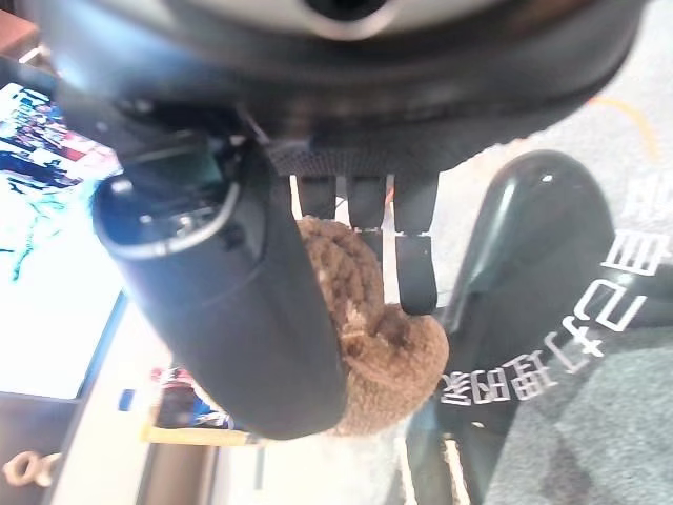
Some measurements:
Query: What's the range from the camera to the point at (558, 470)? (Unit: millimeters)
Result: The distance from the camera to the point at (558, 470) is 182 mm.
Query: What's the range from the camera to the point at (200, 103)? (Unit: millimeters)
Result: The distance from the camera to the point at (200, 103) is 48 mm.
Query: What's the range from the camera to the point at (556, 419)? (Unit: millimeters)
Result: The distance from the camera to the point at (556, 419) is 188 mm.
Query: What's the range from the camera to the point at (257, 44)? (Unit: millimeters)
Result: The distance from the camera to the point at (257, 44) is 41 mm.
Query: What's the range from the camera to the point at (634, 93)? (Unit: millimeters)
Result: The distance from the camera to the point at (634, 93) is 194 mm.
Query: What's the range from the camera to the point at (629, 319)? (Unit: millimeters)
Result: The distance from the camera to the point at (629, 319) is 165 mm.
